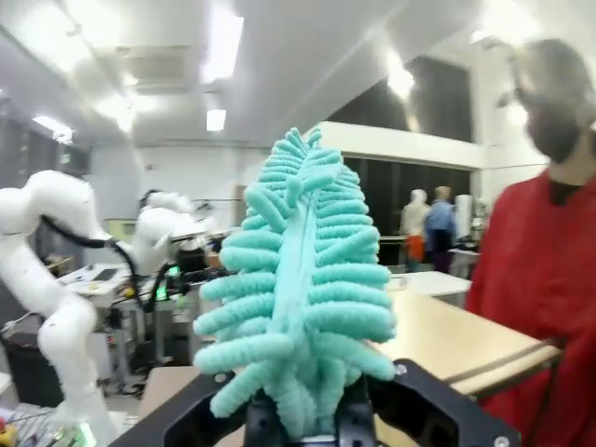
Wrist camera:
From the camera's point of view, is the spot at (473, 223) or the spot at (155, 370) farther away?
Answer: the spot at (473, 223)
Estimate the camera's range to the spot at (546, 258). No need to be exact.
Answer: 0.5 meters
camera to the spot at (211, 183) distance pls
No need to be exact.
Answer: 5.2 meters
Say how far the spot at (461, 161) is from the spot at (155, 370). No need to be exact.
Answer: 7.3 meters
Depth check: is the spot at (461, 161) in front of the spot at (110, 50) from the camera's point of view? Answer yes or no.
Answer: no
distance camera the spot at (343, 130)
No need to be exact.
Answer: 6.4 meters
